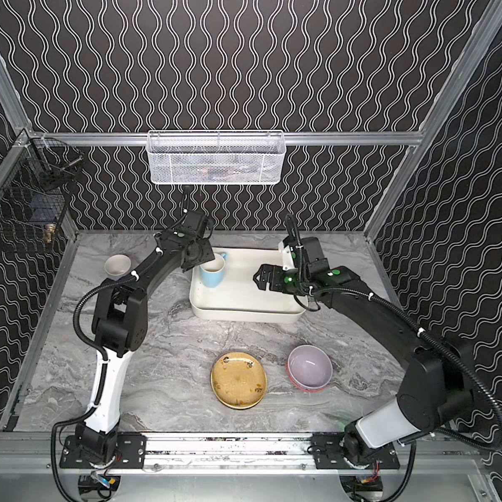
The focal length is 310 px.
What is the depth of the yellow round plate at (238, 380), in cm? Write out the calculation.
Endpoints: (215, 395), (262, 365)
Physical span: about 15.2 cm
Span in pixels = sqrt((262 - 215)^2 + (395 - 365)^2) = 56 px
Depth = focal length * physical span / span in pixels = 310 * 15.2 / 56 = 84.1 cm
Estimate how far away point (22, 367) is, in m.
0.94
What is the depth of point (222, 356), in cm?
87.1
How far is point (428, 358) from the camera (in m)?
0.44
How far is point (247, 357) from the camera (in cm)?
87.8
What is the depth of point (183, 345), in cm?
93.7
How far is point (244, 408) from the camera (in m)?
0.80
